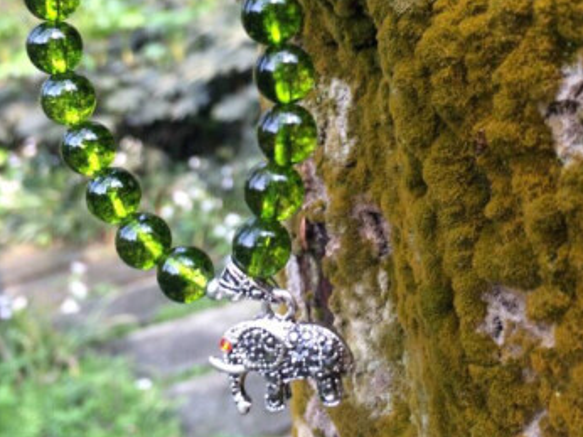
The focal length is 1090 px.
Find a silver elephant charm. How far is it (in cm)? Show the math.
Location: (280, 351)
Opposite edges: (211, 292), (341, 382)
Apparent size = sqrt((341 - 211)^2 + (382 - 292)^2) = 158 px
Real size: about 2.2 cm
Distance from the camera = focal length * real size / apparent size = 1090 * 2.2 / 158 = 15.2 cm
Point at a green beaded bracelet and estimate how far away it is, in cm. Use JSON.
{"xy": [256, 19], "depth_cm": 14.7}
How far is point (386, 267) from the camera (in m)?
0.156
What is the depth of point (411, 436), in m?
0.151
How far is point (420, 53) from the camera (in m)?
0.136
